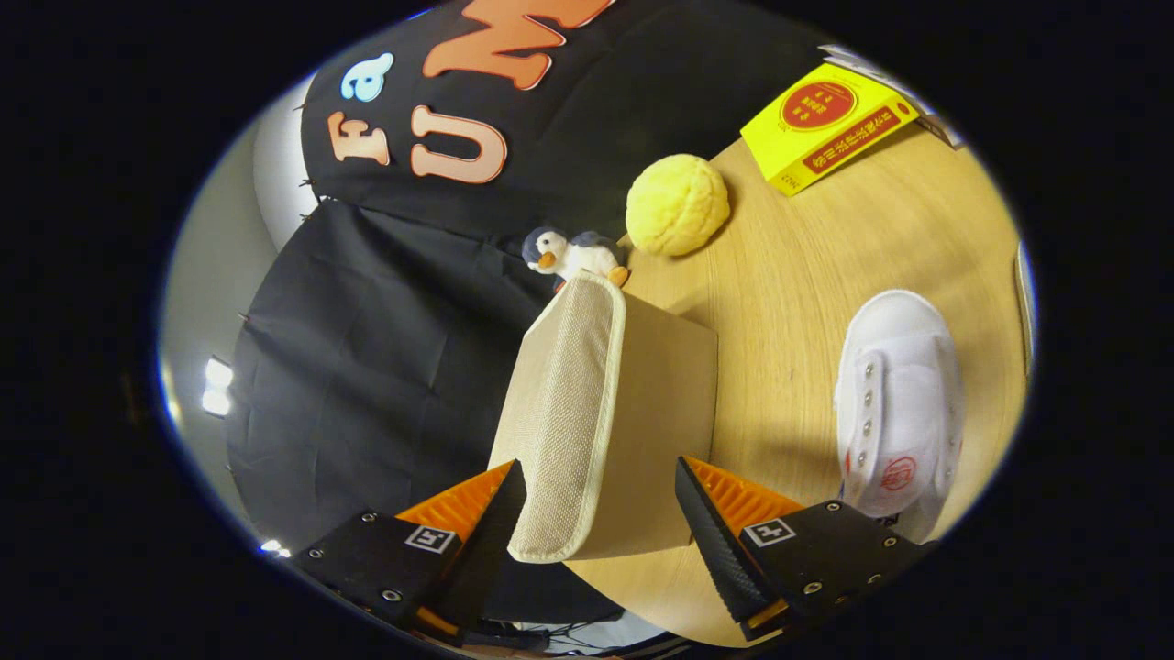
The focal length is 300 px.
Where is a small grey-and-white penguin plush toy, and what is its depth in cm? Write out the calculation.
Location: (556, 255)
Edge pixels: (523, 255), (623, 266)
Size in pixels = √((623 - 523)² + (266 - 255)²) = 101 px
Physical size ≈ 20.7 cm
Distance = focal length × physical size / size in pixels = 300 × 20.7 / 101 = 61.5 cm
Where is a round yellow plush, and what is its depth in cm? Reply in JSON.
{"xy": [679, 198], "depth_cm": 32.3}
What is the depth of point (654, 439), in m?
0.231
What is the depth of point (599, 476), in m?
0.188
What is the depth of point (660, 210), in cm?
34.3
